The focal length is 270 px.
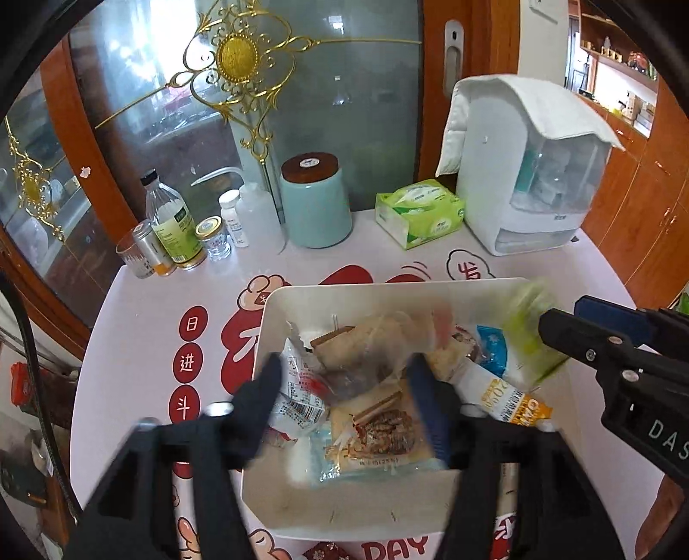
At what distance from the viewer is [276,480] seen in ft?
0.690

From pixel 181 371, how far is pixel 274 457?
197 mm

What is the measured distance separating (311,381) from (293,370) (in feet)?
0.063

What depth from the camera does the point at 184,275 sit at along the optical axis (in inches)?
17.08

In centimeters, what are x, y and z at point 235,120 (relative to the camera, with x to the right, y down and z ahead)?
(-17.8, -28.3, 34.5)

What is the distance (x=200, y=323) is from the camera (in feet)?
1.201

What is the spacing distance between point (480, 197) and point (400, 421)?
34.7 centimetres

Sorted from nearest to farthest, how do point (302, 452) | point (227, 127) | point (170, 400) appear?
point (302, 452) → point (170, 400) → point (227, 127)

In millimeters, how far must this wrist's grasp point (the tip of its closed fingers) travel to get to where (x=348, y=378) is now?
141

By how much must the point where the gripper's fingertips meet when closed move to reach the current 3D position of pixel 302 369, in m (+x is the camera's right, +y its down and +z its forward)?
(-0.034, 0.031, 0.087)

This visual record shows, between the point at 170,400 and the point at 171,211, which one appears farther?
the point at 171,211

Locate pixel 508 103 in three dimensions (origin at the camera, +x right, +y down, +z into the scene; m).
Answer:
(0.206, -0.235, 0.217)

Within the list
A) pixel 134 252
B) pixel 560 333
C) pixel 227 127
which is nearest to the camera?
pixel 560 333

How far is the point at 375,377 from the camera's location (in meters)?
0.256

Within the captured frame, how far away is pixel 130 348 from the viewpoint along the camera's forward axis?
342mm

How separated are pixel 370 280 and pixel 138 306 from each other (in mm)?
440

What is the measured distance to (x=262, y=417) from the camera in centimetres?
7.6

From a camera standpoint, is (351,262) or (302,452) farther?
(351,262)

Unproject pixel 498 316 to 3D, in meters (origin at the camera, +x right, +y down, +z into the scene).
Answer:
(0.211, 0.034, 0.312)

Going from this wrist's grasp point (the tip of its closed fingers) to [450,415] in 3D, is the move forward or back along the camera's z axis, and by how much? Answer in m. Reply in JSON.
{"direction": "back", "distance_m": 0.060}

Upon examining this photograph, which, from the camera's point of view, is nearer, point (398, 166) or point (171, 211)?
point (171, 211)

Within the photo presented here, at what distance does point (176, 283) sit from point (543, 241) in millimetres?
698

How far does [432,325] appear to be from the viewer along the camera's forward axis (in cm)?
28.4

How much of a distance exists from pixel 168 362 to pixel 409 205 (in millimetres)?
446

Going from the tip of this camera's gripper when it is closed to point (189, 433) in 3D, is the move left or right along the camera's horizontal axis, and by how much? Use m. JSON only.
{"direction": "left", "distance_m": 0.048}

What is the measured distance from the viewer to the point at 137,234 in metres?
0.363

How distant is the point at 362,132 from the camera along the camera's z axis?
1.357ft
